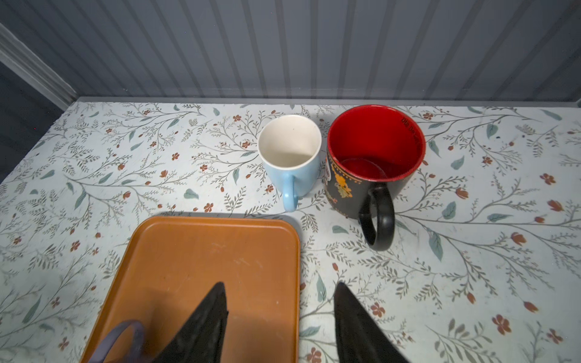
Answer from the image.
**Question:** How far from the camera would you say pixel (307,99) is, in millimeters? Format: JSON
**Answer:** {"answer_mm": 458}

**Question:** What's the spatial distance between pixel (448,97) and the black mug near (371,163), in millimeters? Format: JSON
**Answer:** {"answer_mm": 237}

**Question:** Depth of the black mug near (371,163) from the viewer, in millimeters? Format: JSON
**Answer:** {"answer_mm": 328}

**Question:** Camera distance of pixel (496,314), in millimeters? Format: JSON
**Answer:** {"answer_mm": 229}

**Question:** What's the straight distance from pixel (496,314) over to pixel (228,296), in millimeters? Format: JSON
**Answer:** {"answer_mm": 314}

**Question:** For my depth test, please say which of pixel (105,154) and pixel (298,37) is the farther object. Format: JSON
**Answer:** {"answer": "pixel (105,154)"}

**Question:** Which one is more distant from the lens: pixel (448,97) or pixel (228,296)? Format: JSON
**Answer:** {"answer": "pixel (448,97)"}

